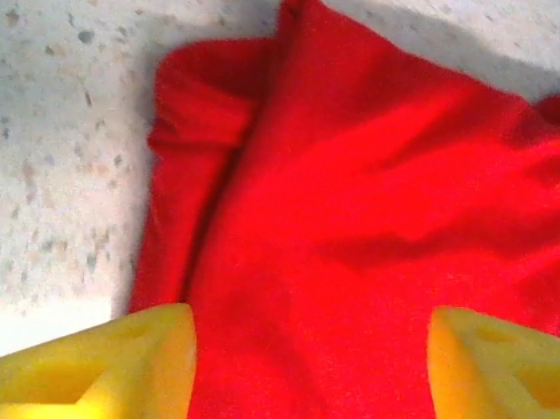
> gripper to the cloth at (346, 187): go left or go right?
right
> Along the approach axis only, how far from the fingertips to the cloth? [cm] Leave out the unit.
6.0
